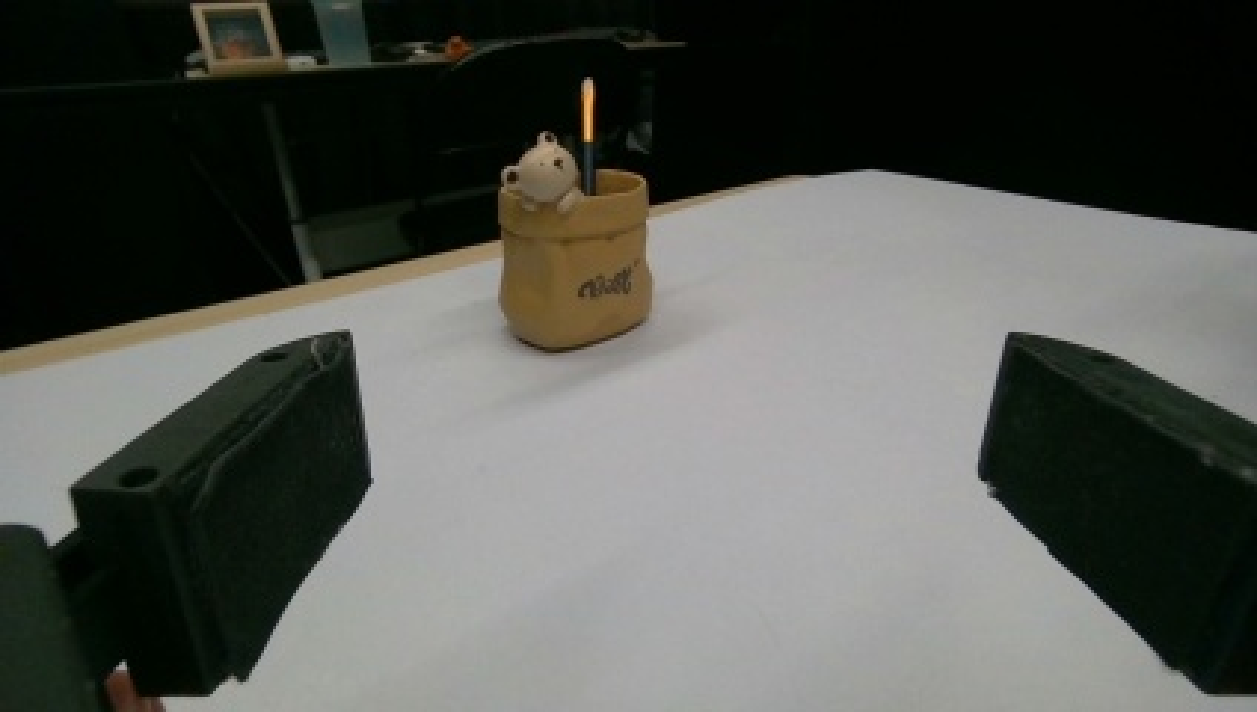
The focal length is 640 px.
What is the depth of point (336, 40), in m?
1.194
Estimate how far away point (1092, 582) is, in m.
0.076
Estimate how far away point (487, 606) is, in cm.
18.8
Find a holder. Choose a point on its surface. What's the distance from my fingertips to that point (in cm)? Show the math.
Where the fingertips would meet: at (687, 392), depth ≈ 11.2 cm
Holder: at (573, 259), depth ≈ 31.3 cm
Ahead = object depth − fingertip depth = 31.3 − 11.2 = 20.1 cm
Right of the fingertips ≈ -3.6 cm
Down from the fingertips ≈ -5.3 cm
Straight-line distance = √(ahead² + right² + down²) = √(20.1² + (-3.6)² + (-5.3)²) = 21.1 cm
